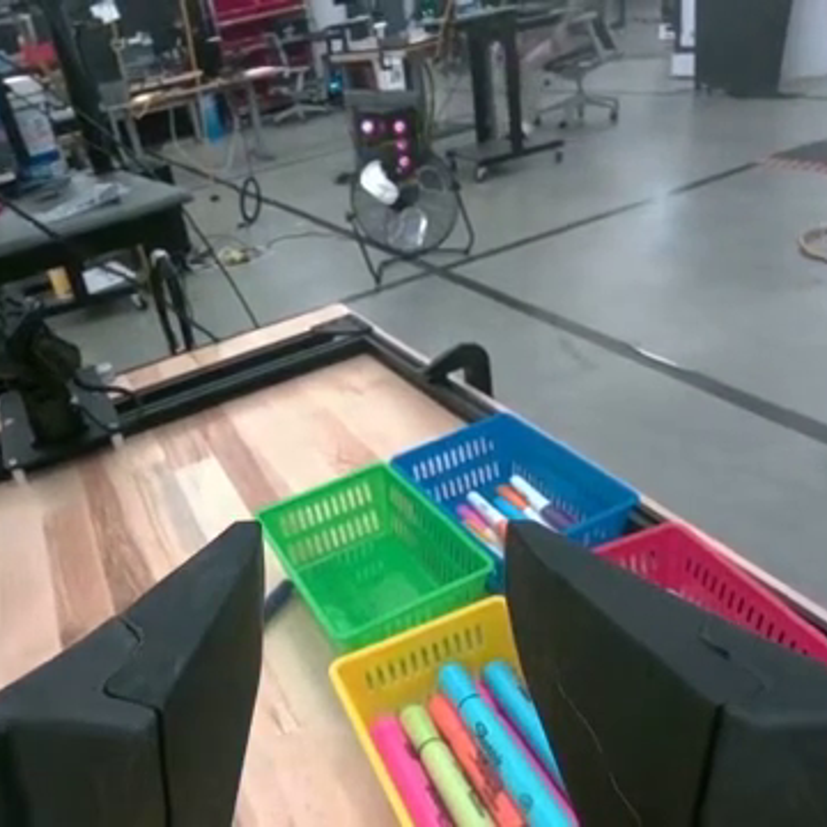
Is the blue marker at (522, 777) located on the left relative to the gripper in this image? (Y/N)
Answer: N
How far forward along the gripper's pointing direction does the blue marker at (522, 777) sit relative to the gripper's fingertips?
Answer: The blue marker at (522, 777): 7.1 inches.
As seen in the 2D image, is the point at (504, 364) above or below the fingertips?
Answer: In the 2D image, the point at (504, 364) is above the fingertips.
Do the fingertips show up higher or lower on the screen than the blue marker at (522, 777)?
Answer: In the picture, the fingertips appear higher than the blue marker at (522, 777).
